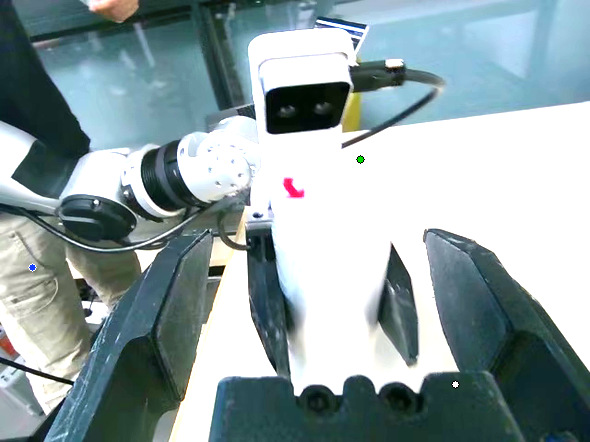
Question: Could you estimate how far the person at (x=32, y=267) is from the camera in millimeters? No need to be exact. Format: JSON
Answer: {"result_mm": 689}

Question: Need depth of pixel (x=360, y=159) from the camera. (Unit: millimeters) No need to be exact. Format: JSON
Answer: {"result_mm": 625}

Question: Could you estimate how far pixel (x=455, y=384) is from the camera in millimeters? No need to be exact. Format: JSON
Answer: {"result_mm": 60}

